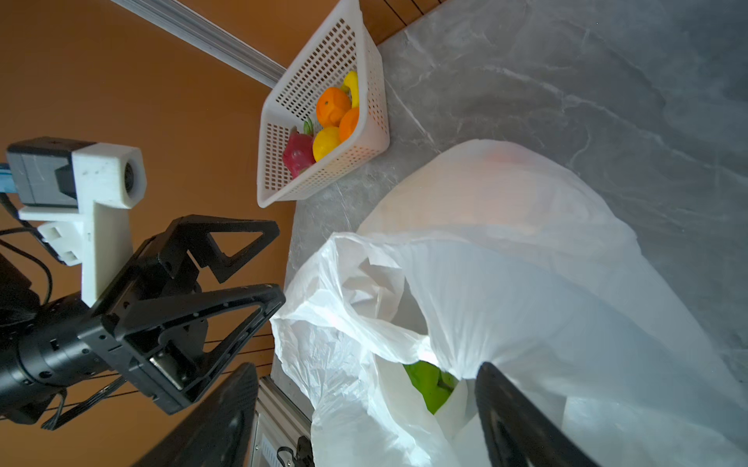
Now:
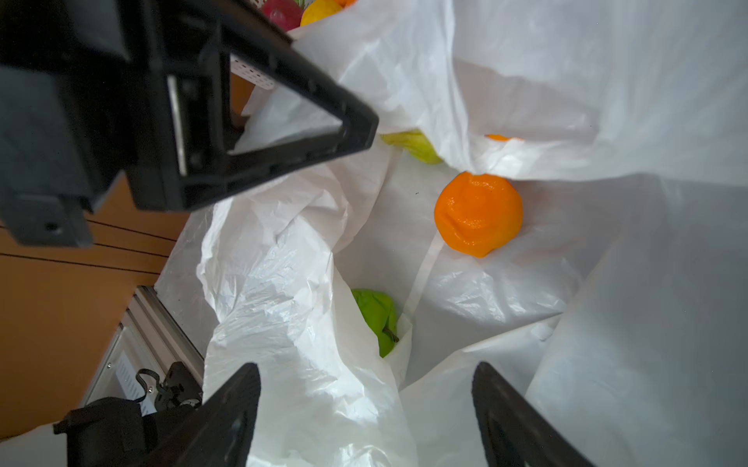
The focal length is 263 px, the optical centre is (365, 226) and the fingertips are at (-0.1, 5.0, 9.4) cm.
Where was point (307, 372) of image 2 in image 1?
[381, 433]
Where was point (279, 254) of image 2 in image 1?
[342, 346]
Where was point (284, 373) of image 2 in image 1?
[366, 438]
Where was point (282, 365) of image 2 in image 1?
[363, 432]
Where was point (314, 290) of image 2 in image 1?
[367, 370]
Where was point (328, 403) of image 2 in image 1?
[398, 456]
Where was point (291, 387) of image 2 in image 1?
[374, 447]
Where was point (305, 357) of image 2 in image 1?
[377, 422]
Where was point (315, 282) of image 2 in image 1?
[367, 364]
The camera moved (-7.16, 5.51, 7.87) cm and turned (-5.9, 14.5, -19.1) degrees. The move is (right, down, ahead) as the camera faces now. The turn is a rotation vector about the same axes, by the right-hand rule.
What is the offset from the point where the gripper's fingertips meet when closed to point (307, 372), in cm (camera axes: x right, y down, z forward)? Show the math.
Same point in image 1: (381, 433)
Lens distortion: small, but non-square pixels can throw off triangulation
Depth by eye ≈ 16.9 cm
Right of the camera ≈ -3.7 cm
Down from the camera ≈ 8.8 cm
Offset = (right, down, depth) - fingertips = (-3.7, 8.8, 16.9) - (-0.1, 5.0, 9.4) = (-3.6, 3.8, 7.5) cm
Between the fingers? no
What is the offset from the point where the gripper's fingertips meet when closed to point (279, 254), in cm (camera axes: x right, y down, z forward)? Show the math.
Same point in image 1: (342, 346)
Lens distortion: small, but non-square pixels can throw off triangulation
Depth by eye ≈ 17.9 cm
Right of the camera = (x - centre x) · depth / focal length = (279 - 365) · 17.9 / 263 = -5.9 cm
Down from the camera = (y - centre y) · depth / focal length = (254 - 226) · 17.9 / 263 = 1.9 cm
Offset = (right, down, depth) - fingertips = (-5.9, 1.9, 17.9) - (-0.1, 5.0, 9.4) = (-5.8, -3.1, 8.5) cm
Between the fingers? no
